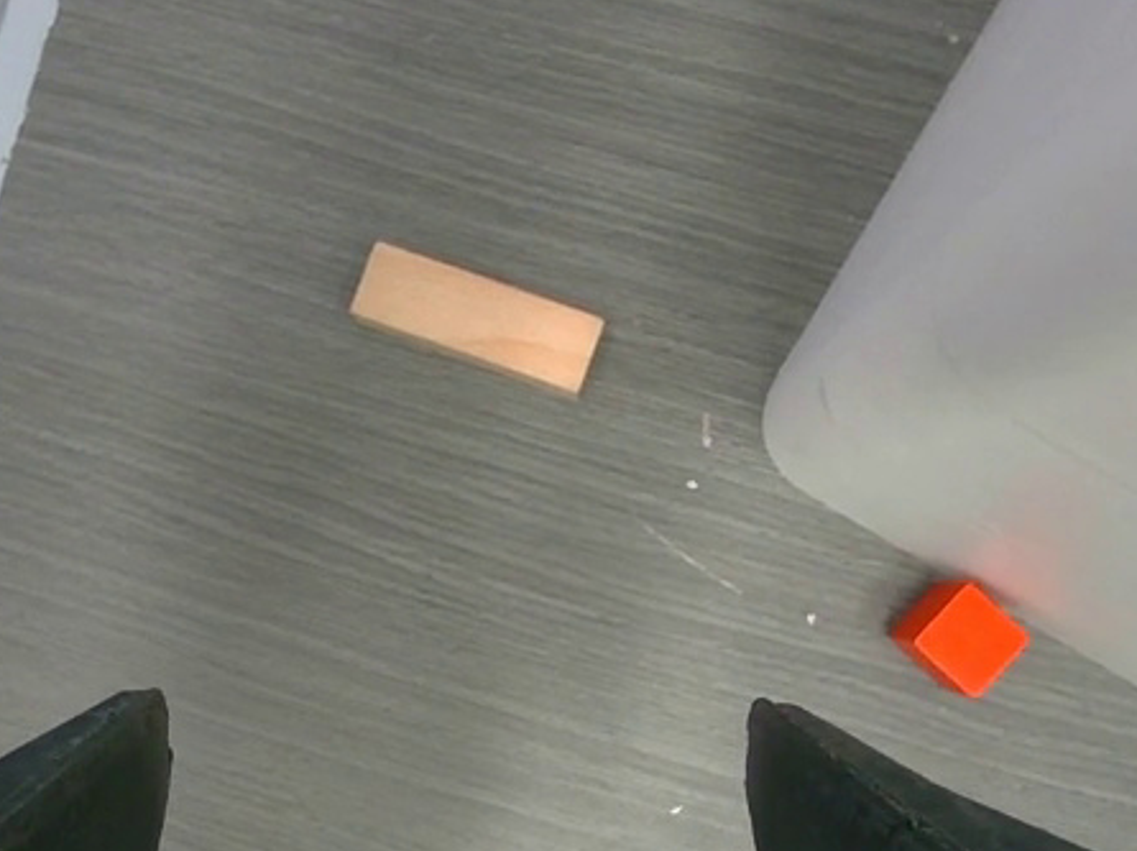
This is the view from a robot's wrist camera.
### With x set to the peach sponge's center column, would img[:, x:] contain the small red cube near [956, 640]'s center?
yes

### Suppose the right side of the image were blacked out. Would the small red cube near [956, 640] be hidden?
yes

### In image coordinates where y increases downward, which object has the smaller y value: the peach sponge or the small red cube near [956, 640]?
the peach sponge

